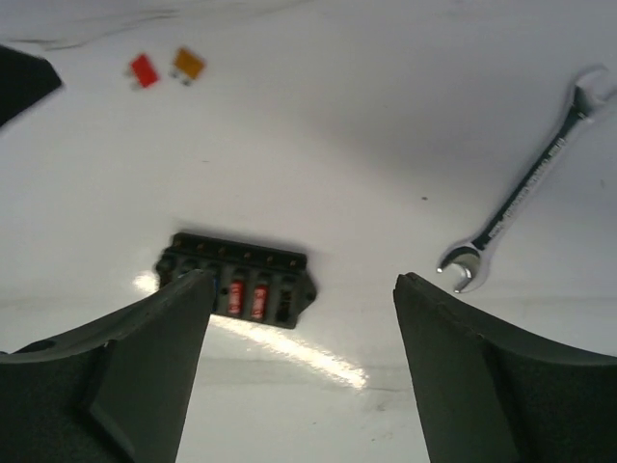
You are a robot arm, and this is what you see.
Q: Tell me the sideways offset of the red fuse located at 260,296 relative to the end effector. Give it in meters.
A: Left by 0.026 metres.
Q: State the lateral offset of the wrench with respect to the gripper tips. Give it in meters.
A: Right by 0.175 metres.
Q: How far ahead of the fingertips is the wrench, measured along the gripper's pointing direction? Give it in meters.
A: 0.128 metres.
